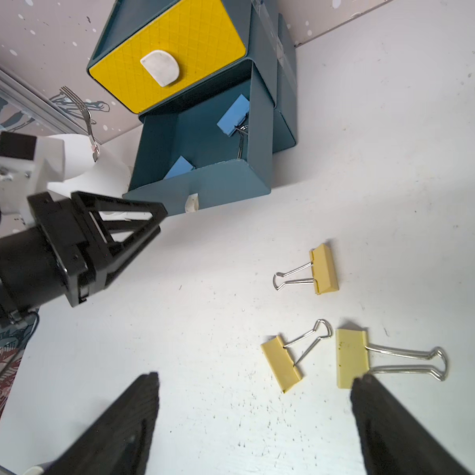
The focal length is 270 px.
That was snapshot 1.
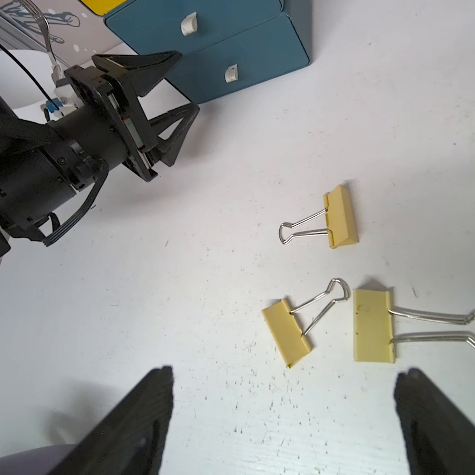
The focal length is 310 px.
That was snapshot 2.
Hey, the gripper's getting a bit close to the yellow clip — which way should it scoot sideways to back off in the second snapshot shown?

Left

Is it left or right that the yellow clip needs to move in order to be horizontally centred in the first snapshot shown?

Left

